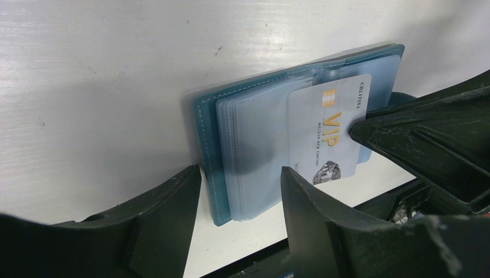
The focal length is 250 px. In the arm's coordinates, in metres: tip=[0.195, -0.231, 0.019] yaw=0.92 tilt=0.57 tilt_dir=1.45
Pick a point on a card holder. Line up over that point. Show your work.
Card holder: pixel (208, 125)
Spot straight below the gripper: (239, 168)
Offset right in the image ≈ -0.014 m
Offset up in the image ≈ 0.030 m
Image right, in the arm's axes = (cos(yaw), sin(yaw)) = (cos(0.92), sin(0.92)) = (0.606, 0.796)
Image up, in the arm's axes = (-sin(yaw), cos(yaw)) = (-0.796, 0.606)
Move = offset right · image right + offset up · image up = -0.014 · (0.606, 0.796) + 0.030 · (-0.796, 0.606) = (-0.032, 0.007) m
Target = tip + move = (0.195, -0.231) + (-0.032, 0.007) = (0.163, -0.224) m
Length of the move = √((-0.032)² + 0.007²) = 0.033 m
Lined up before the move (within 0.02 m)? 0.033 ≥ 0.02, so no
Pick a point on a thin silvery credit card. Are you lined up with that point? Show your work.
Thin silvery credit card: pixel (327, 106)
Spot straight below the gripper: (239, 168)
Offset right in the image ≈ 0.061 m
Offset up in the image ≈ 0.027 m
Image right, in the arm's axes = (cos(yaw), sin(yaw)) = (cos(0.92), sin(0.92)) = (0.606, 0.796)
Image up, in the arm's axes = (-sin(yaw), cos(yaw)) = (-0.796, 0.606)
Move = offset right · image right + offset up · image up = 0.061 · (0.606, 0.796) + 0.027 · (-0.796, 0.606) = (0.015, 0.065) m
Target = tip + move = (0.195, -0.231) + (0.015, 0.065) = (0.210, -0.166) m
Length of the move = √(0.015² + 0.065²) = 0.067 m
Lined up (within 0.02 m)? 0.067 ≥ 0.02, so no
